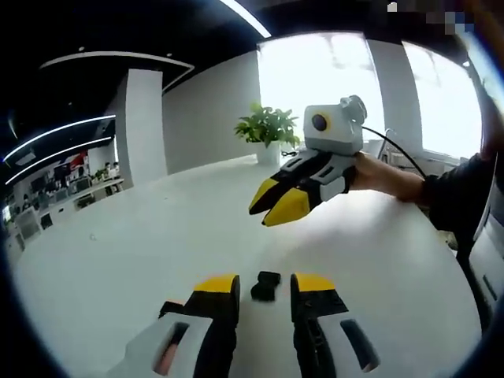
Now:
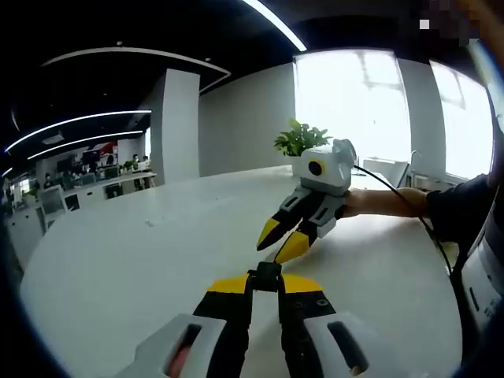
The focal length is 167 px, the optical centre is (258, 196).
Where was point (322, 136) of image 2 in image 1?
[287, 118]
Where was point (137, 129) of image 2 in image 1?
[105, 136]
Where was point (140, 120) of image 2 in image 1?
[107, 125]
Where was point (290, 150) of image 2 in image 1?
[252, 136]
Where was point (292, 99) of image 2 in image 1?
[257, 87]
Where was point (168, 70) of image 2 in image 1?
[130, 70]
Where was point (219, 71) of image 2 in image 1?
[181, 66]
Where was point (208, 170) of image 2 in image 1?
[177, 169]
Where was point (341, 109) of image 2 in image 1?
[308, 93]
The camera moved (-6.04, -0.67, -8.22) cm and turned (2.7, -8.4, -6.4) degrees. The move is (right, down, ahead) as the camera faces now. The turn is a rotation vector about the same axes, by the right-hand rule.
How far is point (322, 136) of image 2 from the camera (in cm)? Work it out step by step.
Match in image 1: (287, 118)
Lens distortion: too large to triangulate
Depth ≈ 94.5 cm
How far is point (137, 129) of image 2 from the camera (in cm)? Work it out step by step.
Match in image 1: (105, 136)
Lens distortion: too large to triangulate
Depth ≈ 407.8 cm
